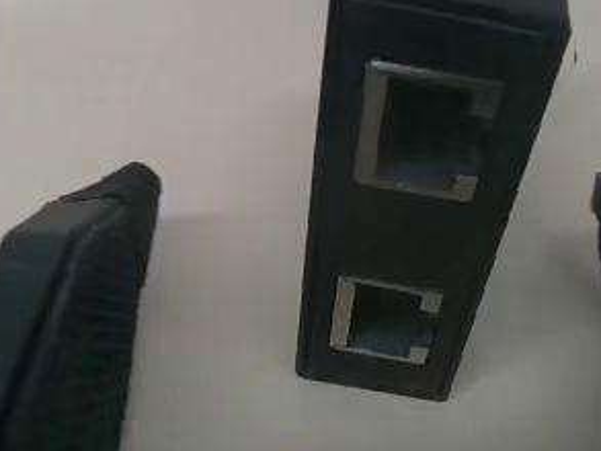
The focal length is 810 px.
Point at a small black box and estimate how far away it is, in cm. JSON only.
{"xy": [446, 33], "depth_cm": 6.8}
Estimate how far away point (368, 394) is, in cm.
9.8
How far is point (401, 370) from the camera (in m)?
0.093
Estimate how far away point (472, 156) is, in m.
0.074
